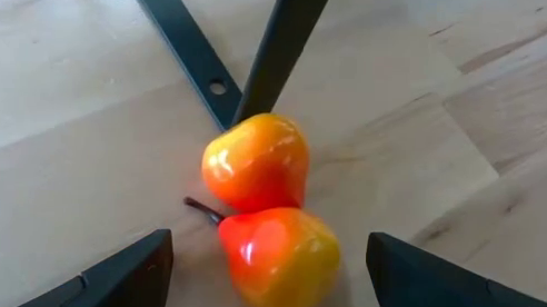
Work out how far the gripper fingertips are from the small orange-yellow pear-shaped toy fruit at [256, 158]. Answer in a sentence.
Right now, the small orange-yellow pear-shaped toy fruit at [256, 158] is 30 millimetres from the gripper tips.
